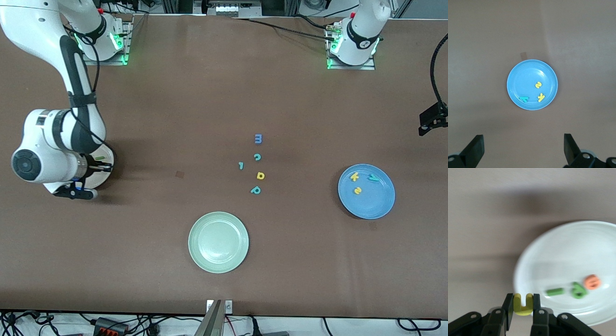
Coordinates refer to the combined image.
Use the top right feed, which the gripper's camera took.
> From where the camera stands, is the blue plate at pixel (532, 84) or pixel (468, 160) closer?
pixel (468, 160)
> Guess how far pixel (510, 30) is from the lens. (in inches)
21.1 inches
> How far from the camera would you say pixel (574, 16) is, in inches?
20.9 inches
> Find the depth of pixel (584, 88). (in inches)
21.7 inches
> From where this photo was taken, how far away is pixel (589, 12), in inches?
20.9 inches
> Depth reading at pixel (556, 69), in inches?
21.5 inches
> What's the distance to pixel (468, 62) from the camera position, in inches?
21.4 inches
